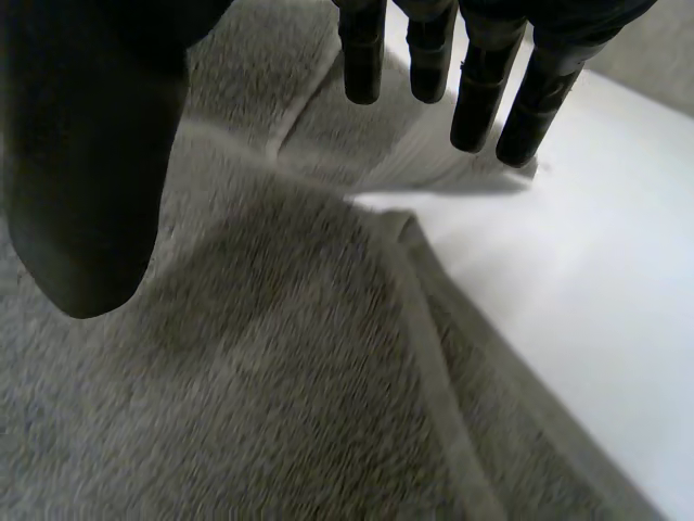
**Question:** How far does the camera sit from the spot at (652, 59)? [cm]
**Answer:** about 53.7 cm

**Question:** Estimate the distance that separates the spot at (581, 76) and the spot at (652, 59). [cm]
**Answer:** about 8.0 cm

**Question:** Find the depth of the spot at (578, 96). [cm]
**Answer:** about 50.5 cm

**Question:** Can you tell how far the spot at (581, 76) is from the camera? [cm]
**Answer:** about 56.4 cm

